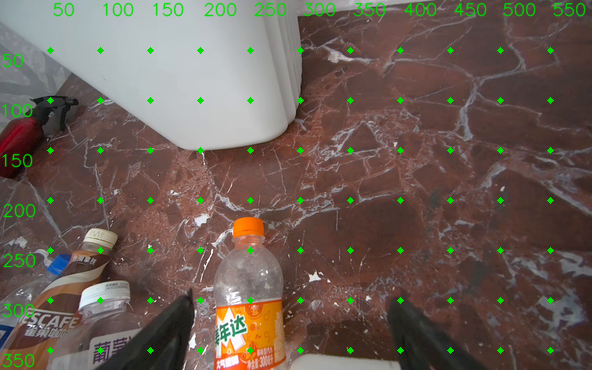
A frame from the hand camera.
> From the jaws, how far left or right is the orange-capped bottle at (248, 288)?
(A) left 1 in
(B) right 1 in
(A) left 1 in
